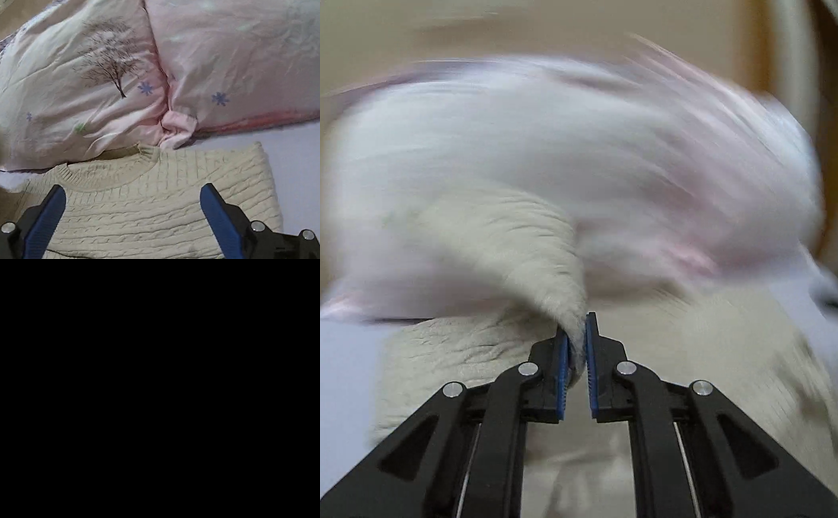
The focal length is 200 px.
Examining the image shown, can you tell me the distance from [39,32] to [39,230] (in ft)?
1.183

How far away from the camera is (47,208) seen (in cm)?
7.8

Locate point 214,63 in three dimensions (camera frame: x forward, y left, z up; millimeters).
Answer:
(250, -74, 89)

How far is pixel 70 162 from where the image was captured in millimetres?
368

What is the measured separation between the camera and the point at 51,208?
8.1cm

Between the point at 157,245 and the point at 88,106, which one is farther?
the point at 88,106

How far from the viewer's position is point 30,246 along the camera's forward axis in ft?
0.181

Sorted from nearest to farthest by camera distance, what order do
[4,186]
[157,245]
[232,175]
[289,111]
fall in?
[157,245] < [232,175] < [289,111] < [4,186]

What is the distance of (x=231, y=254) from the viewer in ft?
0.226

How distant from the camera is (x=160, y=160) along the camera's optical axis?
1.001ft

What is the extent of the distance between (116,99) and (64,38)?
0.141 m

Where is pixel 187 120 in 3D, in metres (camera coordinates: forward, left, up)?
(0.306, -0.043, 0.014)

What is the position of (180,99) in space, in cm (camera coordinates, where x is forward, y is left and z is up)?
(30.3, -3.2, 4.6)

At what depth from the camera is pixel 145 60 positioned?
31.4 centimetres

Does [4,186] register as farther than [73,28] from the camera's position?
Yes

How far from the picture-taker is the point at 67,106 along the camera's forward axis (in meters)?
0.314

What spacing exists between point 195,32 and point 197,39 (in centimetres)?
1.1

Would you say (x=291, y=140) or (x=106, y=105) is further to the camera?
(x=106, y=105)

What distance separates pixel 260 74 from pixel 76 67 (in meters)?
0.278

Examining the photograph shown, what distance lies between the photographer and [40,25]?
283mm

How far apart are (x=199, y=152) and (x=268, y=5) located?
23.5 cm

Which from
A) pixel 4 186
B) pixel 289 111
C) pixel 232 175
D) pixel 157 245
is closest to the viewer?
pixel 157 245

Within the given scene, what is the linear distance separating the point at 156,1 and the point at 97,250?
0.363 m
